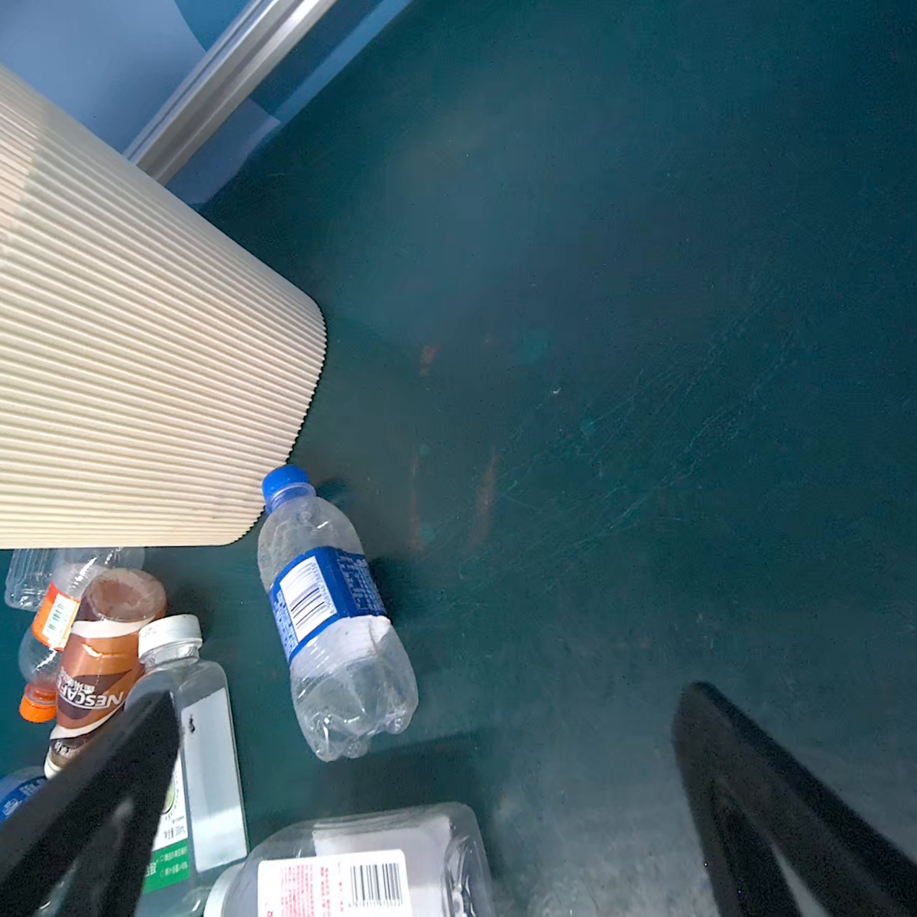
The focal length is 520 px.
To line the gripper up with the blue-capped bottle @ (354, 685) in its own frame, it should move 2.4 cm left and 12.6 cm down.
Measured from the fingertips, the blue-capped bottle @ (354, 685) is 16.5 cm away.
